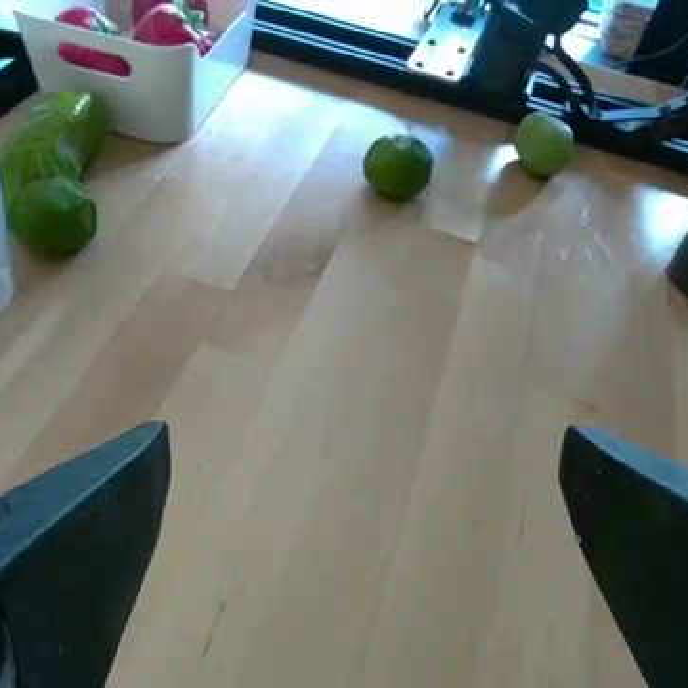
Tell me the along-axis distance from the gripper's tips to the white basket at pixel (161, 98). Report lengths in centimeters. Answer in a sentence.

The remaining forward travel before the fingers are even with the white basket at pixel (161, 98) is 40 centimeters.

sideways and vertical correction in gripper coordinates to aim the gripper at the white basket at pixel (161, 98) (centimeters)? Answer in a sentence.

In gripper coordinates, pointing the fingers straight at the white basket at pixel (161, 98) calls for a shift of 12 centimeters to the left and 8 centimeters up.

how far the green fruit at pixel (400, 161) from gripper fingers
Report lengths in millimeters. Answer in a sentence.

From the fingertips, the distance to the green fruit at pixel (400, 161) comes to 385 millimeters.

